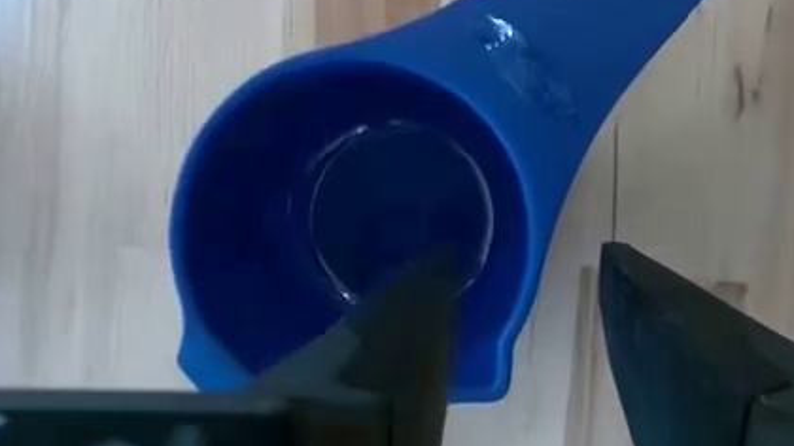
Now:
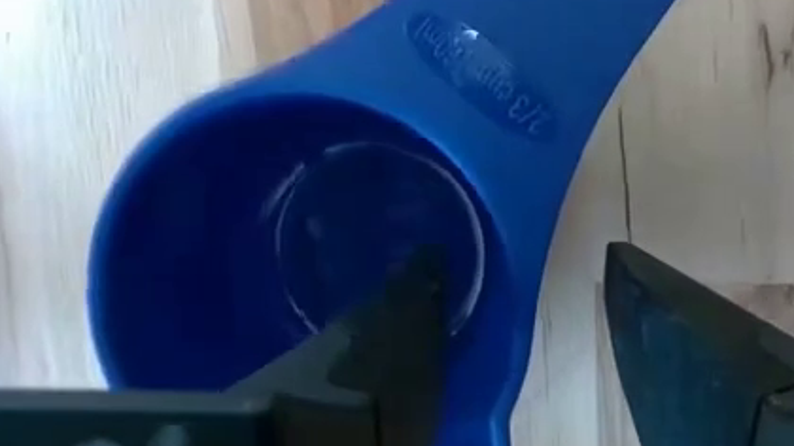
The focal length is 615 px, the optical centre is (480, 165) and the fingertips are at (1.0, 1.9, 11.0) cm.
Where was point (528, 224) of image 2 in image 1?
[548, 190]
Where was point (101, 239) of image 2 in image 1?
[186, 175]
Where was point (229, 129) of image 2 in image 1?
[312, 87]
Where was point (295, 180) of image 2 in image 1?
[339, 147]
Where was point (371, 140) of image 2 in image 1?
[411, 119]
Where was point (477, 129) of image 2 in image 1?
[517, 107]
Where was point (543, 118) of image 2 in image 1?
[567, 105]
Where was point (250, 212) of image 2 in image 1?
[299, 169]
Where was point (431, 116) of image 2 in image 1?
[482, 92]
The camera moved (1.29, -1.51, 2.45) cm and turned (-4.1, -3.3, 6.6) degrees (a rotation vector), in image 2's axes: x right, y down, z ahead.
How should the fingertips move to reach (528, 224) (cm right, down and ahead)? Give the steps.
Match in image 1: (548, 190)
Lens distortion: small
Corrected for the turn = (548, 190) rotated by (4.1, 3.3, -6.6) degrees = (584, 136)
Parallax in y = 136 - 224 = -88 px
Pixels from centre = 136 - 165 = -29 px
Depth = (focal length · move down - pixels from centre · move ahead) / parallax = (615 · (-1.51) - (-29) · 2.45) / (-88) = (-928.65 - (-71.05)) / (-88) = -857.6 / (-88) = 9.7 cm
Right of the camera = (x - centre x) · depth / focal length = (528 - 480) · 9.7 / 615 = 0.8 cm
Down from the camera = (y - centre y) · depth / focal length = (224 - 165) · 9.7 / 615 = 0.9 cm
From the fingertips = (right, down, depth) - fingertips = (0.8, 0.9, 9.7) - (1.0, 1.9, 11.0) = (-0.2, -1.0, -1.3) cm
Would closing now pinch that exact spot? maybe
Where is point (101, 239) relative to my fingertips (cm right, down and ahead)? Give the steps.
Match in image 1: (186, 175)
Lens distortion: small
Corrected for the turn = (186, 175) rotated by (4.1, 3.3, -6.6) degrees = (229, 162)
Parallax in x = 229 - 101 = 128 px
Pixels from centre = 229 - 480 = -251 px
Depth = (focal length · move right - pixels from centre · move ahead) / parallax = (615 · 1.29 - (-251) · 2.45) / 128 = (793.35 - (-614.95)) / 128 = 1408.3 / 128 = 11.0 cm
Right of the camera = (x - centre x) · depth / focal length = (101 - 480) · 11.0 / 615 = -6.8 cm
Down from the camera = (y - centre y) · depth / focal length = (239 - 165) · 11.0 / 615 = 1.3 cm
From the fingertips = (right, down, depth) - fingertips = (-6.8, 1.3, 11.0) - (1.0, 1.9, 11.0) = (-7.8, -0.6, 0.0) cm
Would closing now pinch that exact spot? no
